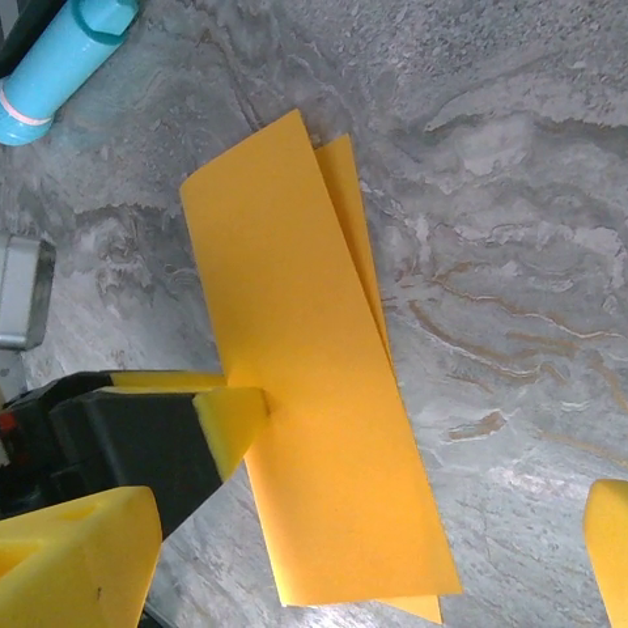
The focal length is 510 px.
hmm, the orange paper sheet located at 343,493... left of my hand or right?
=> Left
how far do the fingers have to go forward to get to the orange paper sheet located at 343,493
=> 9 centimeters
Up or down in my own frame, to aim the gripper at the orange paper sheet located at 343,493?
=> Down
